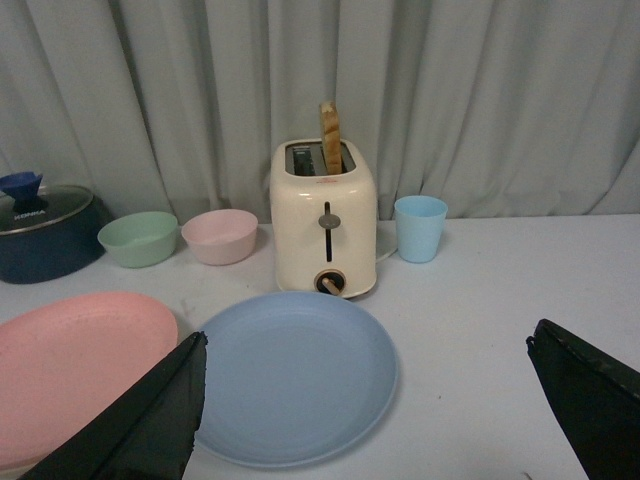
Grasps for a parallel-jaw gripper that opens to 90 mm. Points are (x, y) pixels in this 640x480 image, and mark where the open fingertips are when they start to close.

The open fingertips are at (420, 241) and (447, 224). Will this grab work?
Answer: Yes

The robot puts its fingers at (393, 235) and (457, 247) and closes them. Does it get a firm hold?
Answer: No

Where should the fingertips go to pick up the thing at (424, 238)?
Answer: [[387, 227], [448, 236]]

